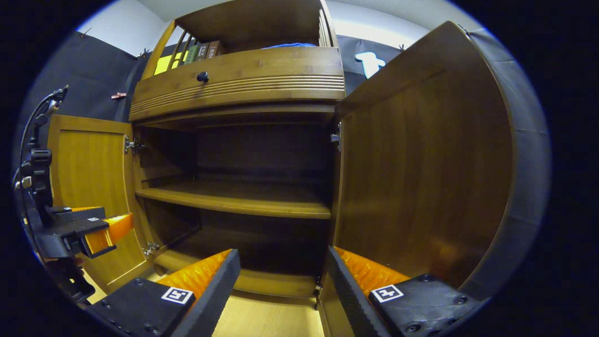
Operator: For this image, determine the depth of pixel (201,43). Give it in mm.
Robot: 565 mm.
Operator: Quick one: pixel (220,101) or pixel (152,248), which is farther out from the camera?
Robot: Pixel (152,248).
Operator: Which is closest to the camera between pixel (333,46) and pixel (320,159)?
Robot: Pixel (333,46).
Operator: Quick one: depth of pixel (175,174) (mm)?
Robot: 558 mm.
